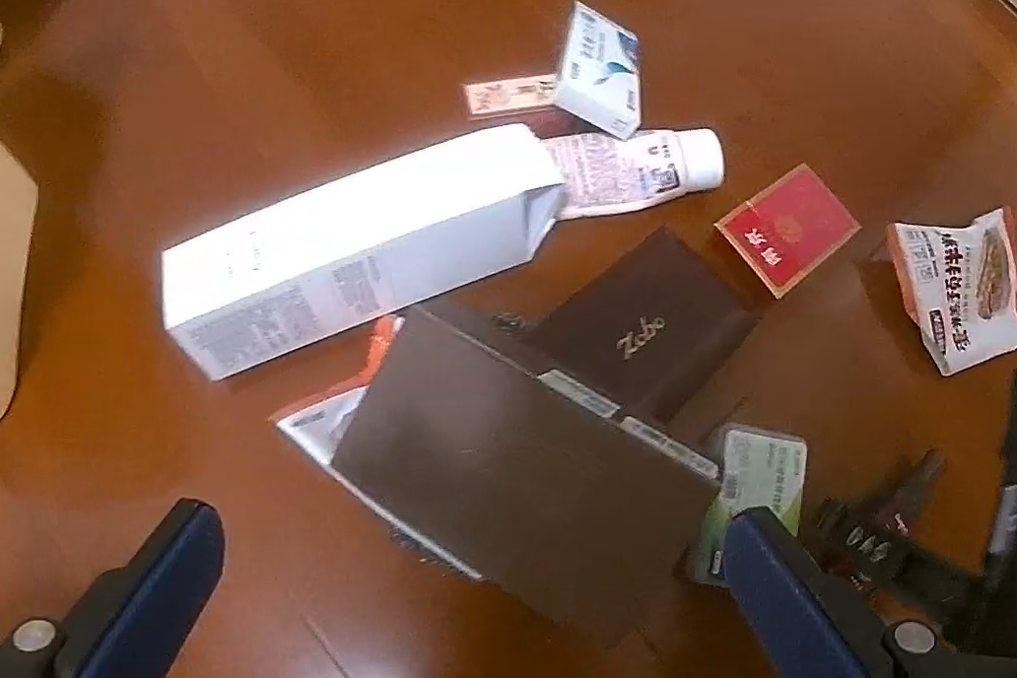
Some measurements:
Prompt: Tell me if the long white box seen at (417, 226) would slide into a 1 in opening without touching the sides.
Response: No.

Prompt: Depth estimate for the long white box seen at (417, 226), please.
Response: 274 mm.

